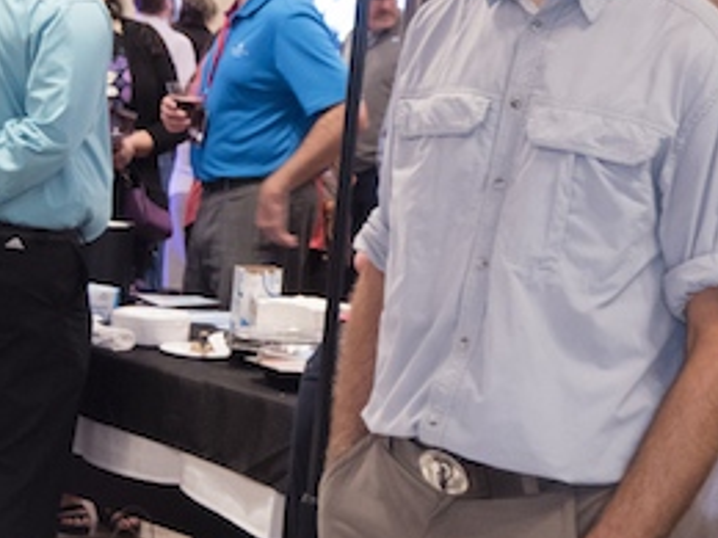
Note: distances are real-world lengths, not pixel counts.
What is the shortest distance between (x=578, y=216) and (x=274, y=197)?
2547mm

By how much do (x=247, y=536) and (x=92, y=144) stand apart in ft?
2.69

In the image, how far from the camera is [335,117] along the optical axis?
472 cm

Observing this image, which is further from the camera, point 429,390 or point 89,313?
point 89,313

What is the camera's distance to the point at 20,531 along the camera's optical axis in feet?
13.0

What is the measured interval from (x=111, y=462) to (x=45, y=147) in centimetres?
65

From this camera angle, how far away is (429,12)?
2.26 metres

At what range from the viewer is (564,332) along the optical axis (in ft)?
6.62

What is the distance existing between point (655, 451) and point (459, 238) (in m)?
0.31

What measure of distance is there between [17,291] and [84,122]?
0.34 meters

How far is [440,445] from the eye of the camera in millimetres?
2059

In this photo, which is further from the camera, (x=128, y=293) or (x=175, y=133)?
(x=175, y=133)

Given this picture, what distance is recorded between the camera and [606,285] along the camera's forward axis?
6.63 feet

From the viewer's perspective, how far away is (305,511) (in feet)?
9.39

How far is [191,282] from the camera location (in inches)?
199

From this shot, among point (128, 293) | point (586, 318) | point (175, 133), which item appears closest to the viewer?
point (586, 318)

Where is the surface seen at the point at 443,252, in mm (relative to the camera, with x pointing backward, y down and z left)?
(-2117, -17, -88)

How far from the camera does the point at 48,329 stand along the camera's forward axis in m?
3.86

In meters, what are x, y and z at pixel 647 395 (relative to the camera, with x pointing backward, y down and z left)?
(-2.02, 0.13, -0.29)

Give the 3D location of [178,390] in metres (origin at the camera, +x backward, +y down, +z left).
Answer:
(-3.76, 0.22, 0.33)

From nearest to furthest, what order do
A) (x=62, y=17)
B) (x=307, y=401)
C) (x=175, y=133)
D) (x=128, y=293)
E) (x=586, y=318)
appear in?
(x=586, y=318) < (x=307, y=401) < (x=62, y=17) < (x=128, y=293) < (x=175, y=133)

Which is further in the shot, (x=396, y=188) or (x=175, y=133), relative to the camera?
(x=175, y=133)

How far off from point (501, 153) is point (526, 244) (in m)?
0.11
